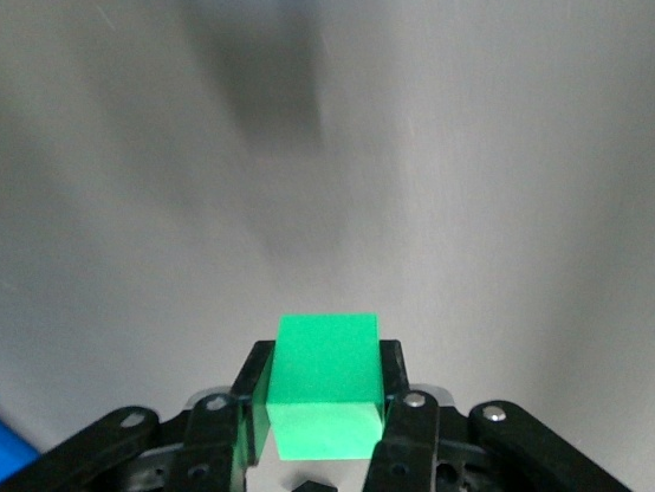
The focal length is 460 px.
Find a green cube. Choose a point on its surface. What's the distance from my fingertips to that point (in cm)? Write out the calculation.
Where the fingertips would meet: pixel (328, 386), depth ~ 16.4 cm
Green cube: pixel (325, 382), depth ~ 13.2 cm
Ahead = object depth - fingertip depth = 13.2 - 16.4 = -3.2 cm
Right of the fingertips ~ 0.1 cm
Down from the fingertips ~ -1.3 cm
Distance = sqrt(ahead**2 + right**2 + down**2) = sqrt((-3.2)**2 + 0.1**2 + (-1.3)**2) = 3.5 cm
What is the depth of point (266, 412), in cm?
13.7
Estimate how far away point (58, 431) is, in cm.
37.3
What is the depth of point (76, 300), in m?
0.285
